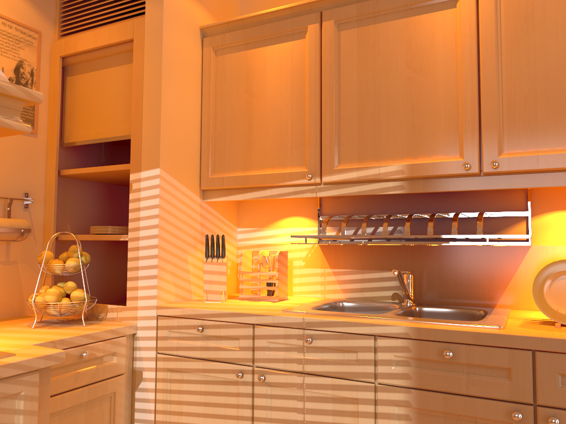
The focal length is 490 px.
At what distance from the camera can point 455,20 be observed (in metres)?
1.78

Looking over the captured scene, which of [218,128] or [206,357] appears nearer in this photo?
[206,357]

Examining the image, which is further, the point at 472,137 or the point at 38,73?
the point at 38,73

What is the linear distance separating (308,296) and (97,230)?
3.33 ft

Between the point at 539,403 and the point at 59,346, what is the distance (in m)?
1.51

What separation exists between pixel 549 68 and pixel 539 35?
123 mm

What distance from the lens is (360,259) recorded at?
7.26 feet

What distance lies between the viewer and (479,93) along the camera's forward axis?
174 centimetres

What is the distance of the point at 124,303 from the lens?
8.74 ft

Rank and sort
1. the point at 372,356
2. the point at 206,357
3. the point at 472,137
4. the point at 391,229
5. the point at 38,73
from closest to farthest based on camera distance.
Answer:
the point at 372,356
the point at 472,137
the point at 206,357
the point at 391,229
the point at 38,73

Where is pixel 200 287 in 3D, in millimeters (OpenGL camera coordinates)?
(-374, -347, -2236)

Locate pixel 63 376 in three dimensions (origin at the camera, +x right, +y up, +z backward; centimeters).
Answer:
(-76, -57, -170)

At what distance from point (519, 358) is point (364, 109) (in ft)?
3.39

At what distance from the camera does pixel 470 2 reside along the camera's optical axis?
175cm

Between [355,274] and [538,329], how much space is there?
874mm

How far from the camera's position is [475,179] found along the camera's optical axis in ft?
5.68

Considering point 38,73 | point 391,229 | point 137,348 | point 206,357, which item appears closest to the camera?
point 206,357

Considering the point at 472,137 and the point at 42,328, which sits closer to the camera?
the point at 472,137

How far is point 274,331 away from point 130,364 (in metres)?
0.69

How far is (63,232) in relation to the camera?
202 cm

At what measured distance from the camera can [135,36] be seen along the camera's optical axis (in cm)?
212

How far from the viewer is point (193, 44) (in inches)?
87.8

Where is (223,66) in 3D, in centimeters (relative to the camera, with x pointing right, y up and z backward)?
(-27, 66, -224)
